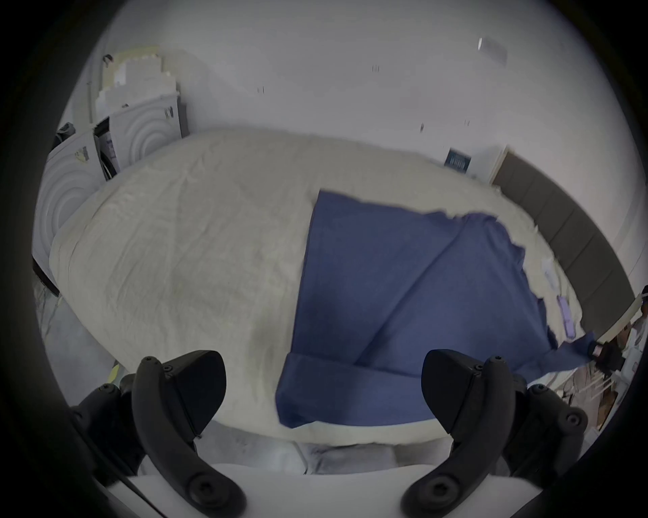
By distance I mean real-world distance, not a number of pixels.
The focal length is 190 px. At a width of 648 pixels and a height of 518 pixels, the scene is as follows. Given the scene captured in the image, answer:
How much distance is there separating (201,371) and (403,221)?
1.353 ft

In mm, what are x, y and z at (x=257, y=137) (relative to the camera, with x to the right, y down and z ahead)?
(-316, -577, 749)

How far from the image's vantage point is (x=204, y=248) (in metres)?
0.276

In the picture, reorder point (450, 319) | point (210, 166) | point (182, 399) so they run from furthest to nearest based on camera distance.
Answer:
point (210, 166)
point (450, 319)
point (182, 399)

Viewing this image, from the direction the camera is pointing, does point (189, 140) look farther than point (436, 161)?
No

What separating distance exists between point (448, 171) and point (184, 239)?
111.3 cm

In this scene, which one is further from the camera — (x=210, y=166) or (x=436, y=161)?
(x=436, y=161)

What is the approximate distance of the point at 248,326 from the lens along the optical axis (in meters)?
0.210

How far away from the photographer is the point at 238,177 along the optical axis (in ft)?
1.442

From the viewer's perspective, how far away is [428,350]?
20.9 cm

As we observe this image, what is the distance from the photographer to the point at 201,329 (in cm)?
19.5

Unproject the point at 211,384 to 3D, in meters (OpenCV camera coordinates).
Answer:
(-0.052, 0.057, 0.065)

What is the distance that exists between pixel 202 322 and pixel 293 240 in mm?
187

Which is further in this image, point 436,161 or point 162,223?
point 436,161

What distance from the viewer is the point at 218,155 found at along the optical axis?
555 millimetres

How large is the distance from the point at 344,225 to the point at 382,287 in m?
0.141

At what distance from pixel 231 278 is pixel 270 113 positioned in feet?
3.761

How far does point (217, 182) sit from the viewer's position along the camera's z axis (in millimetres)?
419

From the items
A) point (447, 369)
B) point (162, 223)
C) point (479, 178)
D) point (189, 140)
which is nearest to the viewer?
point (447, 369)

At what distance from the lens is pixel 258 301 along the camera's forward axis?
23.4 cm

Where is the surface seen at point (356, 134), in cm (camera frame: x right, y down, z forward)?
(18.6, -73.3, 95.6)

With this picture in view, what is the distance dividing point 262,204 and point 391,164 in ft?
1.789

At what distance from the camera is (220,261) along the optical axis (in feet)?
0.870
